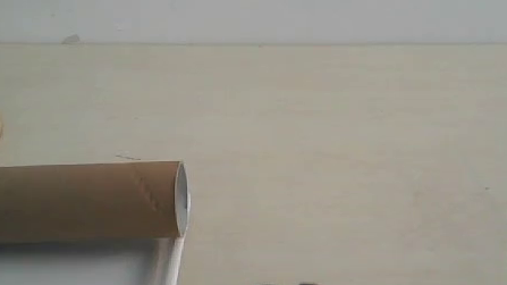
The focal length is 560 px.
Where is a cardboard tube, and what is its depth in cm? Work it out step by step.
Position in the image: (26, 204)
Edge pixels: (58, 166), (60, 240)
Apparent span = sqrt((60 - 58)**2 + (240 - 166)**2) = 74 px
True span ~ 4.7 cm
Depth = focal length * true span / apparent span = 560 * 4.7 / 74 = 35.6 cm
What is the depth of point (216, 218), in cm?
41.0
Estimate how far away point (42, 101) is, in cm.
54.6
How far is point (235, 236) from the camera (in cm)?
39.5
